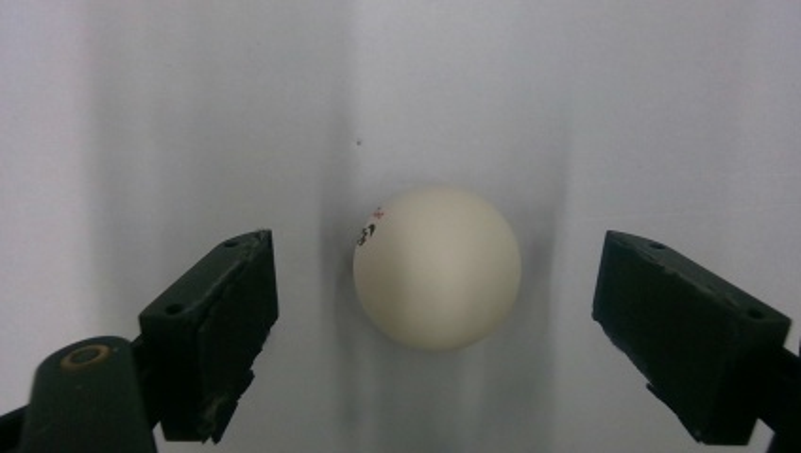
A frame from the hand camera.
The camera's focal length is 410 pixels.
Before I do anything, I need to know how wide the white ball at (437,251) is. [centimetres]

3.9

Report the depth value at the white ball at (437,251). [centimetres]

8.9

